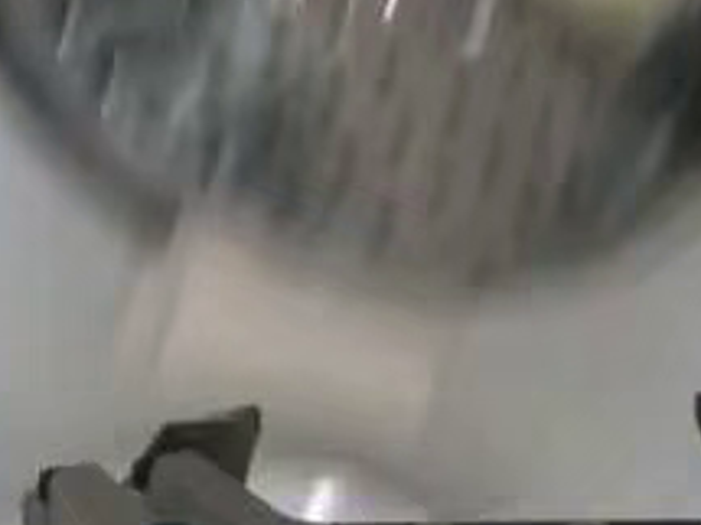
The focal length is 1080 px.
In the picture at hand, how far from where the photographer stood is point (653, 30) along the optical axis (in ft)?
1.23

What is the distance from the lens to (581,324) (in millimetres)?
548

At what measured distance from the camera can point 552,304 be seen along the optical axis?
545 millimetres

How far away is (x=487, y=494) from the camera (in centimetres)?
52.4

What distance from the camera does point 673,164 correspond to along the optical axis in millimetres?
370

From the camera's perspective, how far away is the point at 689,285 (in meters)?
0.57

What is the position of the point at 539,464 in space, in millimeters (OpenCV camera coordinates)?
(94, 99, 533)

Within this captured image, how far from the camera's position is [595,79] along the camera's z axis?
14.71 inches

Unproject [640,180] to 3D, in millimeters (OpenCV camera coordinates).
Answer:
(102, -29, 370)

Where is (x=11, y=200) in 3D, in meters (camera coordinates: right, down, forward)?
(-0.146, -0.028, 0.478)

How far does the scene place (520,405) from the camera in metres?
0.53

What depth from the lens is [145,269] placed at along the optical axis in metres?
0.49
